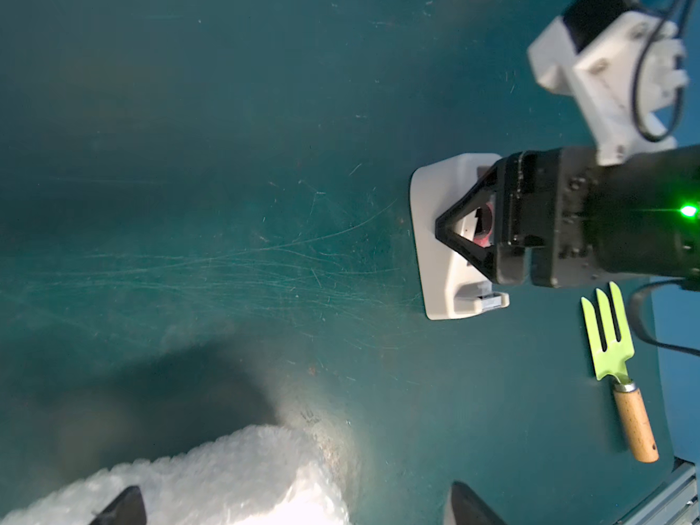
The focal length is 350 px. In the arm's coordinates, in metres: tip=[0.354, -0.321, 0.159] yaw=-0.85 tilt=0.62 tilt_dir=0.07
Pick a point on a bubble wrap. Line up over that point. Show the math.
Bubble wrap: pixel (247, 498)
Spot straight below the gripper: (208, 358)
Gap right in the picture ≈ 0.006 m
Gap up in the picture ≈ -0.048 m
Picture right, in the arm's axes = (cos(yaw), sin(yaw)) = (cos(-0.85), sin(-0.85)) = (0.660, -0.751)
Picture up, in the arm's axes = (-sin(yaw), cos(yaw)) = (0.751, 0.660)
Move = gap right · picture right + gap up · picture up = 0.006 · (0.660, -0.751) + (-0.048) · (0.751, 0.660) = (-0.032, -0.036) m
Target = tip + move = (0.354, -0.321) + (-0.032, -0.036) = (0.322, -0.357) m
Distance to move = √((-0.032)² + (-0.036)²) = 0.048 m
Lined up already (within 0.02 m)? 0.048 ≥ 0.02, so no
